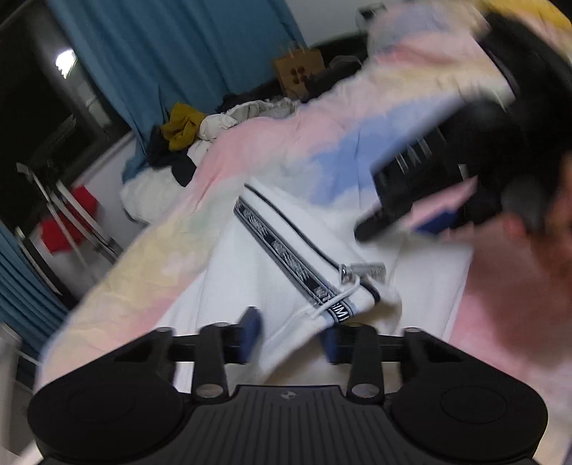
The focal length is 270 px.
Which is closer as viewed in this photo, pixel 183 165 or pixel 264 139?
pixel 264 139

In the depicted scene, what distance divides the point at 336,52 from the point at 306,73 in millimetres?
249

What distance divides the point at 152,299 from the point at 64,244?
1208 mm

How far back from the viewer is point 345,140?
402 mm

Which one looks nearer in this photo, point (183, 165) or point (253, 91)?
point (183, 165)

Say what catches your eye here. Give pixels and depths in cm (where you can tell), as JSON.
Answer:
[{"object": "pastel bedspread", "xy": [250, 150], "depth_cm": 49.6}, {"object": "black-and-white lettered band", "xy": [286, 247]}, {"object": "white garment", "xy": [272, 279]}, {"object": "cardboard box", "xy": [299, 70], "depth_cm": 143.0}]

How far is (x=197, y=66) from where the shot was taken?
1303mm

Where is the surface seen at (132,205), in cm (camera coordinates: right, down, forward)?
(-69.8, -18.3, 103.2)

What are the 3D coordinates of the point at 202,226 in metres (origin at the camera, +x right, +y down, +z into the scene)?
(-0.148, -0.035, 0.437)

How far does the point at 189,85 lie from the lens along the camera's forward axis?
1.33 meters

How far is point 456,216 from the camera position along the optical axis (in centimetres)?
16.8

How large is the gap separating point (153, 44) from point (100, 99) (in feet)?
1.61

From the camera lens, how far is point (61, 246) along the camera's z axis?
1048mm

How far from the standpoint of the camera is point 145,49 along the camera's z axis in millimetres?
1083

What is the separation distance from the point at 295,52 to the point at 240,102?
1.874ft

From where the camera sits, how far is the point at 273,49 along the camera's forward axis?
1.54 m

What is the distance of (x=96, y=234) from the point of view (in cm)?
108.5

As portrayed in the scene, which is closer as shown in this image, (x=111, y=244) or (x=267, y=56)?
(x=111, y=244)
